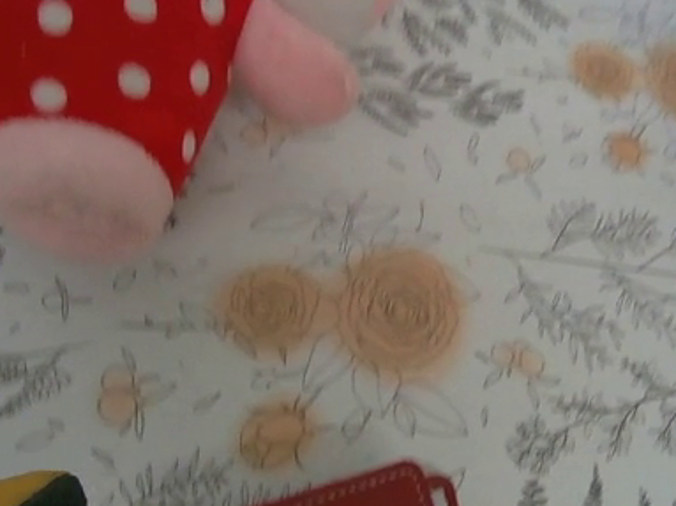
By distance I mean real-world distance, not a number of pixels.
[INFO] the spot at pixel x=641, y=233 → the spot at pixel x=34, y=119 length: 21.0 cm
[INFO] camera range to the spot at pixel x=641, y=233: 25.9 cm
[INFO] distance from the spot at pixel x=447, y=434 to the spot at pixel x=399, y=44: 14.8 cm
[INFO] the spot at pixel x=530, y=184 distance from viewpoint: 25.7 cm
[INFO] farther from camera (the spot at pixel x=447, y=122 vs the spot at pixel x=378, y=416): the spot at pixel x=447, y=122
